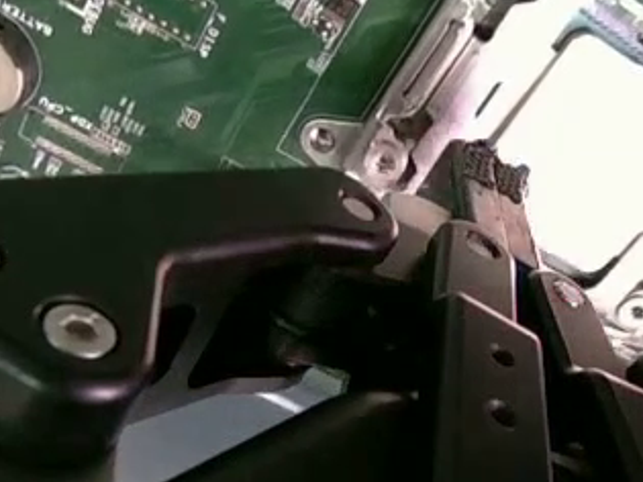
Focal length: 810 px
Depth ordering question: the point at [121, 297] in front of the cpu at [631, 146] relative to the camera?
yes
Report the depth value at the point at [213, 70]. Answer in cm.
17.0 centimetres
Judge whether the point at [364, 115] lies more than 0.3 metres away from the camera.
no
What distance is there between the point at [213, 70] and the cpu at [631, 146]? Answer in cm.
8.6 centimetres
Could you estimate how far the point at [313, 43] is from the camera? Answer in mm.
165 millimetres
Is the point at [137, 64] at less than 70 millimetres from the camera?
no
